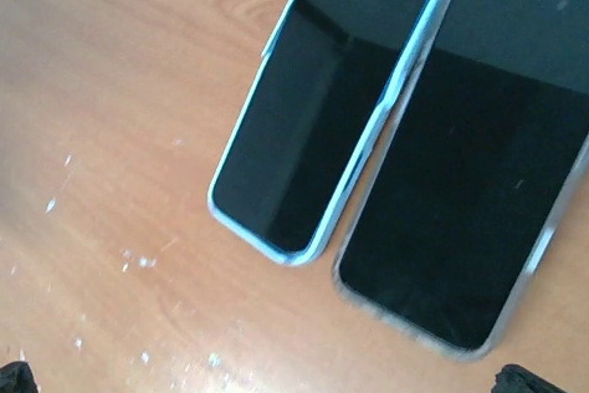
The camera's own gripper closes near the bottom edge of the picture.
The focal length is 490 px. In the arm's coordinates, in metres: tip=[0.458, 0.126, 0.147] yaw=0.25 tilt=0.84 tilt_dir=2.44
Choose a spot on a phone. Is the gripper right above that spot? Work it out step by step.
Phone: pixel (343, 47)
Going straight down, the gripper lands at: (433, 339)
Gap right in the picture ≈ -0.030 m
Gap up in the picture ≈ 0.135 m
Picture right, in the arm's axes = (cos(yaw), sin(yaw)) = (cos(0.25), sin(0.25)) = (0.969, 0.247)
Picture up, in the arm's axes = (-sin(yaw), cos(yaw)) = (-0.247, 0.969)
Move = gap right · picture right + gap up · picture up = -0.030 · (0.969, 0.247) + 0.135 · (-0.247, 0.969) = (-0.062, 0.123) m
New position = tip + move = (0.458, 0.126) + (-0.062, 0.123) = (0.396, 0.249) m
Distance to move = √((-0.062)² + 0.123²) = 0.138 m
Lined up (within 0.02 m)? 0.138 ≥ 0.02, so no
